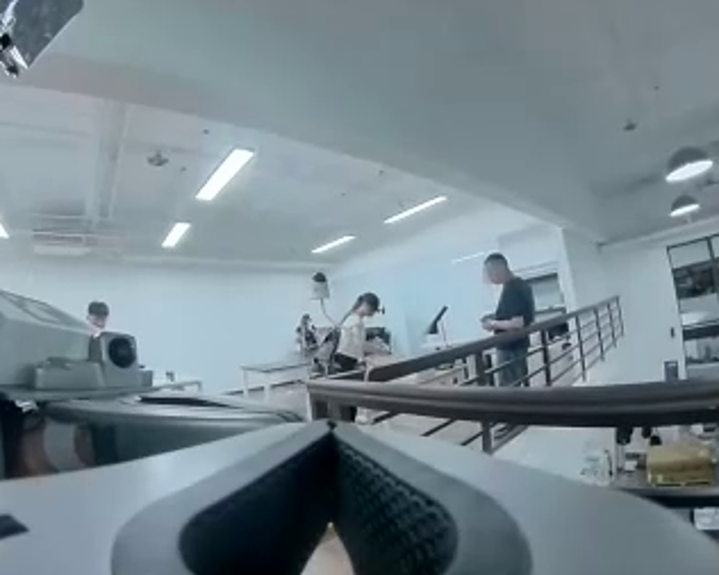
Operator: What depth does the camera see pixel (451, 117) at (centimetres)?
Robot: 239.6 cm.
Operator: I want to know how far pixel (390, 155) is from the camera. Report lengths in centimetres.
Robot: 201.5 cm.
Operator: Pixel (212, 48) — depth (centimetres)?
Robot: 119.5 cm.
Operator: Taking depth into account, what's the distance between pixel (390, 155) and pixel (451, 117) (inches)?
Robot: 31.6 in.
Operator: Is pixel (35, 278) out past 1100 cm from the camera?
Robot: No.
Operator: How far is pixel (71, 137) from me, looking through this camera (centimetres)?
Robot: 294.7 cm.
